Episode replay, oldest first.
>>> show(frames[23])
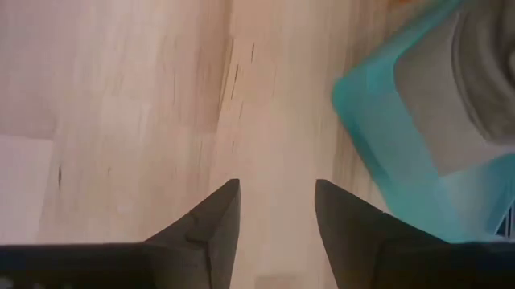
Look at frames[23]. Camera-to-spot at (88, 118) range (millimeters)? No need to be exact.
151
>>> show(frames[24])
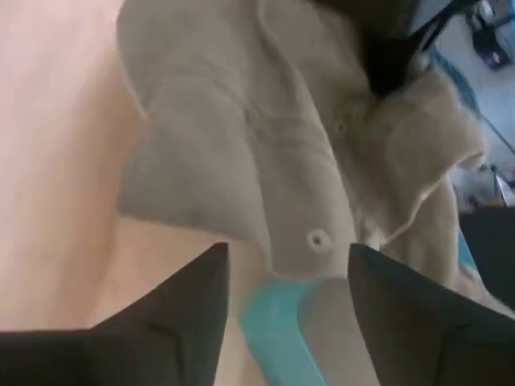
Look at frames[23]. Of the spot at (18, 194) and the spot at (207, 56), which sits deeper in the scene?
spot at (207, 56)
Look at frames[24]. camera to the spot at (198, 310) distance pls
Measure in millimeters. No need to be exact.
68
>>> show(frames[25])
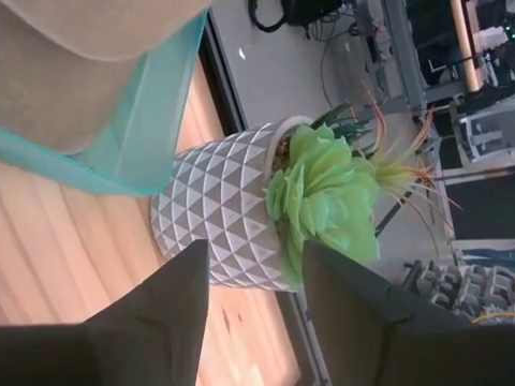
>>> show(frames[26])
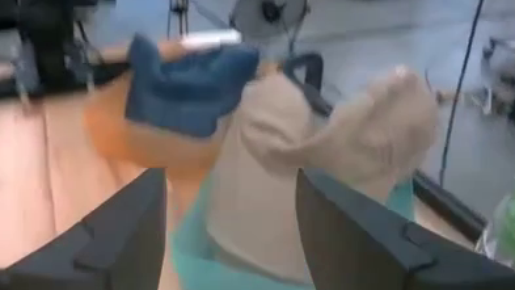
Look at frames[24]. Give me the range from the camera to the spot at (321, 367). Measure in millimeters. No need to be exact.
226
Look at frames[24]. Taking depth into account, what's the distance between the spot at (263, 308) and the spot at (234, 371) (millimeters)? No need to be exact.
49
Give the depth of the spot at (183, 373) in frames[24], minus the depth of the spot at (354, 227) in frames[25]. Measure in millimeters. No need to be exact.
-164
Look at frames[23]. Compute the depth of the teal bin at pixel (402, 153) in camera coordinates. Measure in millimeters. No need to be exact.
211
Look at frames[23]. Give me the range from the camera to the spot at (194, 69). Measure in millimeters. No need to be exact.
178
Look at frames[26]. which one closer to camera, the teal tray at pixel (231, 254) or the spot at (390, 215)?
spot at (390, 215)
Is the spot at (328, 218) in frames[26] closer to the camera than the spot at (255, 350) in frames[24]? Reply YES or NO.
YES
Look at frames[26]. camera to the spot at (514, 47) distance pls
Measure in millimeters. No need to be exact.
2960
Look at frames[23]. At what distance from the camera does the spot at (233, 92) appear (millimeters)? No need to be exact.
190
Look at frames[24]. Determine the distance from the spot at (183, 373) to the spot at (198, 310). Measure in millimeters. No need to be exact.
11
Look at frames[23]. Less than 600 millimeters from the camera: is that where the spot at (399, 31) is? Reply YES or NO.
YES
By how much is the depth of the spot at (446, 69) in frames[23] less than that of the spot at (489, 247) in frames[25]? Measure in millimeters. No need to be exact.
3975
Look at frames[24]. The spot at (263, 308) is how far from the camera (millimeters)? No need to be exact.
240
